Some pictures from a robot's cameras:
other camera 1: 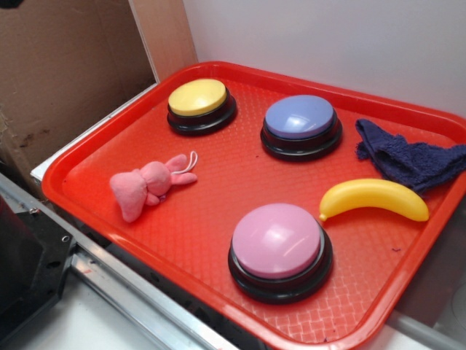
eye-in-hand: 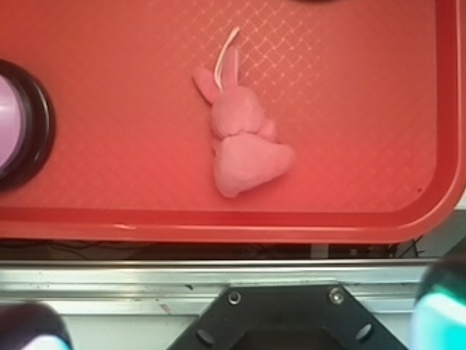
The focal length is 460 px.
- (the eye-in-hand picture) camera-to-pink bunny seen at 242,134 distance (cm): 26.2
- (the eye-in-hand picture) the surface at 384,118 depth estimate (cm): 29.4
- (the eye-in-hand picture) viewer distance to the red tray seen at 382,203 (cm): 29.4
